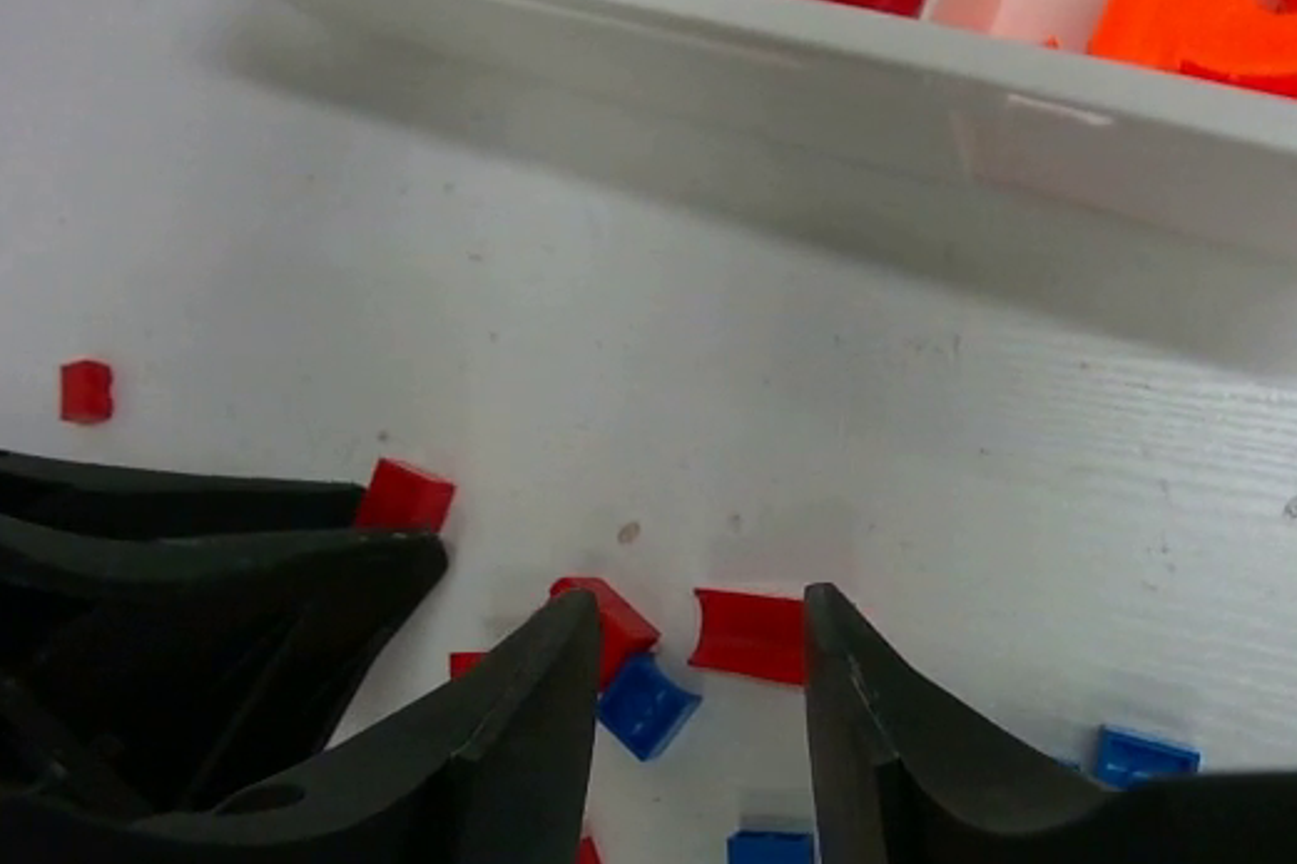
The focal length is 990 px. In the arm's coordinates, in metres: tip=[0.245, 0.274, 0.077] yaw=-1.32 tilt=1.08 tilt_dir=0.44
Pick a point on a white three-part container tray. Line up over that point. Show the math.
White three-part container tray: pixel (959, 93)
Spot straight below the gripper: (786, 617)
Gap right in the picture ≈ 0.043 m
Gap up in the picture ≈ 0.074 m
Picture right, in the arm's axes = (cos(yaw), sin(yaw)) = (cos(-1.32), sin(-1.32)) = (0.248, -0.969)
Picture up, in the arm's axes = (-sin(yaw), cos(yaw)) = (0.969, 0.248)
Move = gap right × picture right + gap up × picture up = 0.043 × (0.248, -0.969) + 0.074 × (0.969, 0.248) = (0.082, -0.023) m
Goal = tip + move = (0.245, 0.274) + (0.082, -0.023) = (0.327, 0.251) m
Length of the move = √(0.082² + (-0.023)²) = 0.085 m
Lined up to begin with (within 0.02 m)? 0.085 ≥ 0.02, so no
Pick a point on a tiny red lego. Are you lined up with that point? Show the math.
Tiny red lego: pixel (407, 499)
Spot straight below the gripper: (786, 617)
Gap right in the picture ≈ -0.089 m
Gap up in the picture ≈ 0.028 m
Picture right, in the arm's axes = (cos(yaw), sin(yaw)) = (cos(-1.32), sin(-1.32)) = (0.248, -0.969)
Picture up, in the arm's axes = (-sin(yaw), cos(yaw)) = (0.969, 0.248)
Move = gap right × picture right + gap up × picture up = -0.089 × (0.248, -0.969) + 0.028 × (0.969, 0.248) = (0.005, 0.093) m
Goal = tip + move = (0.245, 0.274) + (0.005, 0.093) = (0.250, 0.367) m
Length of the move = √(0.005² + 0.093²) = 0.093 m
Lined up (within 0.02 m)? 0.093 ≥ 0.02, so no
